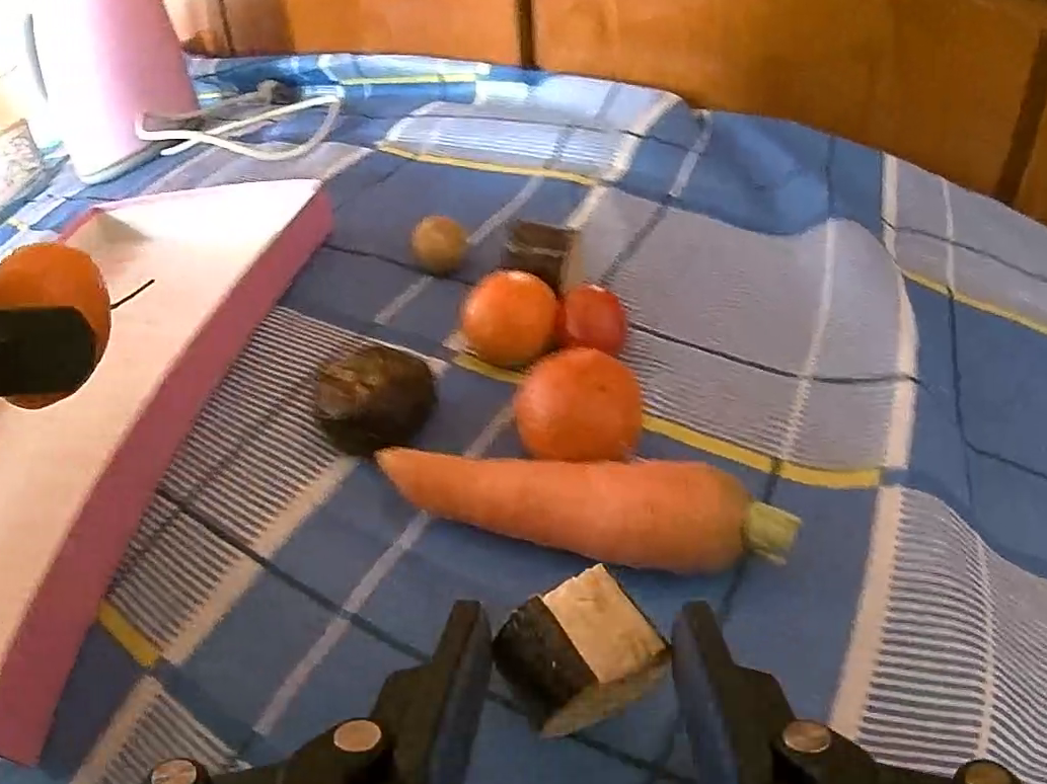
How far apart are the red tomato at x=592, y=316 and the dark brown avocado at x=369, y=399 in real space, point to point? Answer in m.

Roughly 0.084 m.

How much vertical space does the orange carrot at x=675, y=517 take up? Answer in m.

It stands 0.024 m high.

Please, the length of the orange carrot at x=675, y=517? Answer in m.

Roughly 0.109 m.

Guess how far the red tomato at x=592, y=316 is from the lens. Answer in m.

Its depth is about 0.222 m.

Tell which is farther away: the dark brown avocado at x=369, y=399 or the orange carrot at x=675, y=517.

The dark brown avocado sits farther back.

